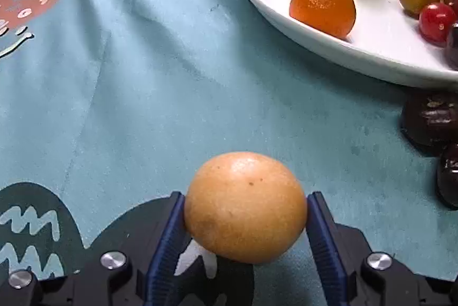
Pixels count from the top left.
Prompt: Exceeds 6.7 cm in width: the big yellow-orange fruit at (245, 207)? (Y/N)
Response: N

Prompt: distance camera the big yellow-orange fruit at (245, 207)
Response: Roughly 10.3 cm

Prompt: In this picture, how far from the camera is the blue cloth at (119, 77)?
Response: Roughly 20.3 cm

